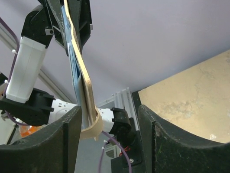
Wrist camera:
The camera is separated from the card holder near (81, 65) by 14.7 centimeters.
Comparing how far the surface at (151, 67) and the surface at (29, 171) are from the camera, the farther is the surface at (151, 67).
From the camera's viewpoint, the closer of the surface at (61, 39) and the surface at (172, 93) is the surface at (61, 39).
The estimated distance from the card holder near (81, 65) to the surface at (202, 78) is 66.0 centimeters.
